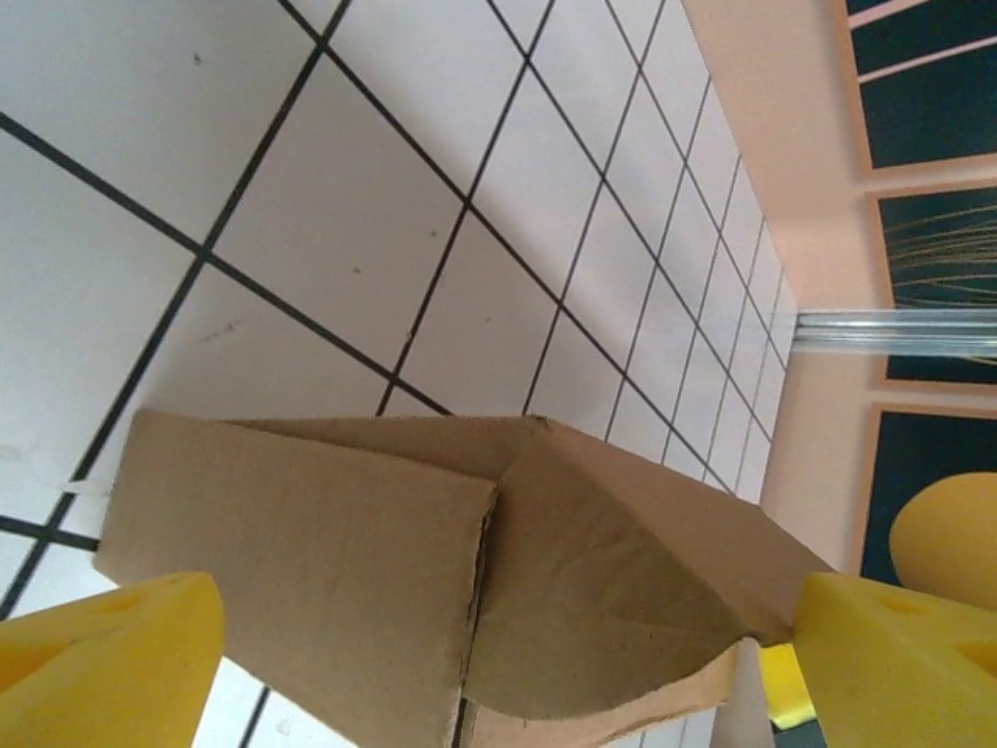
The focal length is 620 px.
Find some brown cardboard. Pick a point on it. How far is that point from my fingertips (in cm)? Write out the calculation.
Where the fingertips would meet: pixel (504, 601), depth ≈ 9.4 cm
Brown cardboard: pixel (320, 538), depth ≈ 12.9 cm
Forward = object depth - fingertip depth = 12.9 - 9.4 = 3.5 cm
Right of the fingertips ≈ -3.8 cm
Down from the fingertips ≈ 0.0 cm
Straight-line distance = √(forward² + right² + down²) = √(3.5² + (-3.8)² + 0.0²) = 5.2 cm
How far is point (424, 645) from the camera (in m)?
0.11
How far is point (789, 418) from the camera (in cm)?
80.6
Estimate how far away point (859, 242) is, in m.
0.68
